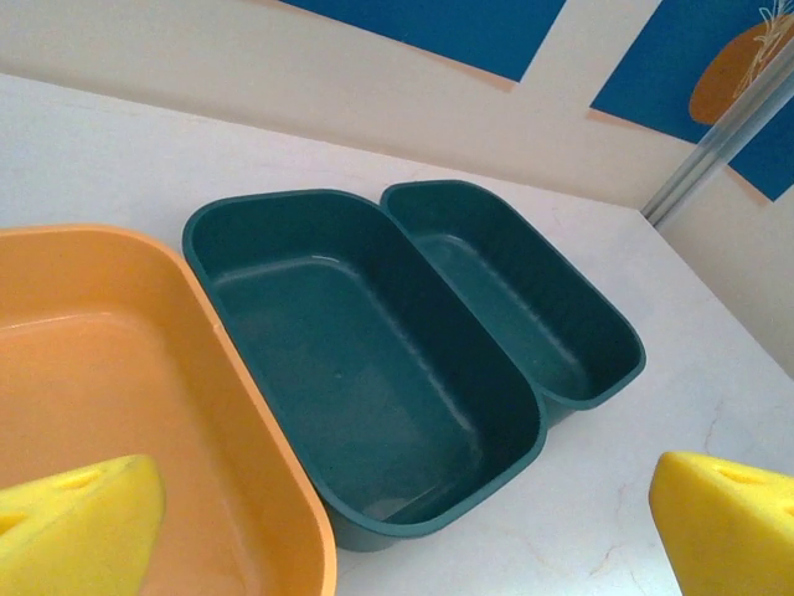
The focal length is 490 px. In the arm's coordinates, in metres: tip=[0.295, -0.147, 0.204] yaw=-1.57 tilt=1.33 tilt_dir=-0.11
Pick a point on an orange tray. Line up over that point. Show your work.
Orange tray: pixel (254, 422)
Where the gripper would land: below the picture
Gap right in the picture ≈ -0.021 m
Gap up in the picture ≈ 0.090 m
Picture right, in the arm's axes = (cos(yaw), sin(yaw)) = (cos(-1.57), sin(-1.57)) = (0.001, -1.000)
Picture up, in the arm's axes = (-sin(yaw), cos(yaw)) = (1.000, 0.001)
Move = gap right × picture right + gap up × picture up = -0.021 × (0.001, -1.000) + 0.090 × (1.000, 0.001) = (0.090, 0.021) m
Goal = tip + move = (0.295, -0.147) + (0.090, 0.021) = (0.385, -0.126) m
Length of the move = √(0.090² + 0.021²) = 0.092 m
Already lined up (within 0.02 m)? 0.092 ≥ 0.02, so no
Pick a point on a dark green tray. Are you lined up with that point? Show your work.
Dark green tray: pixel (360, 373)
Where the gripper would land: below the picture
Gap right in the picture ≈ 0.045 m
Gap up in the picture ≈ 0.181 m
Picture right, in the arm's axes = (cos(yaw), sin(yaw)) = (cos(-1.57), sin(-1.57)) = (0.001, -1.000)
Picture up, in the arm's axes = (-sin(yaw), cos(yaw)) = (1.000, 0.001)
Move = gap right × picture right + gap up × picture up = 0.045 × (0.001, -1.000) + 0.181 × (1.000, 0.001) = (0.181, -0.045) m
Goal = tip + move = (0.295, -0.147) + (0.181, -0.045) = (0.476, -0.192) m
Length of the move = √(0.181² + (-0.045)²) = 0.187 m
Lined up (within 0.02 m)? 0.187 ≥ 0.02, so no
